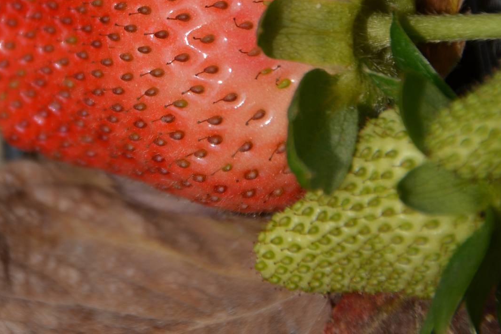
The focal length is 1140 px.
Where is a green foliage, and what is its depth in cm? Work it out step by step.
Pixel: (323, 130)
Edges: (316, 188), (327, 72)
Size in pixels = √((327 − 316)² + (188 − 72)²) = 117 px
Real size ≈ 1.3 cm
Distance = focal length × real size / size in pixels = 1140 × 1.3 / 117 = 12.7 cm
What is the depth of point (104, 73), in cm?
14.0
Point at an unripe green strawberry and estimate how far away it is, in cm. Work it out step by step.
Pixel: (362, 227)
Edges: (261, 272), (477, 214)
Size in pixels = √((477 − 261)² + (272 − 214)²) = 224 px
Real size ≈ 2.5 cm
Distance = focal length × real size / size in pixels = 1140 × 2.5 / 224 = 12.7 cm
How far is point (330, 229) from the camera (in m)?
0.127
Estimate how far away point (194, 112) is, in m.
0.136
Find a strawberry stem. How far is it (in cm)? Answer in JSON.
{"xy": [455, 28], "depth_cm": 13.1}
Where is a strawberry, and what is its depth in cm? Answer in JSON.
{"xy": [149, 17], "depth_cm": 13.5}
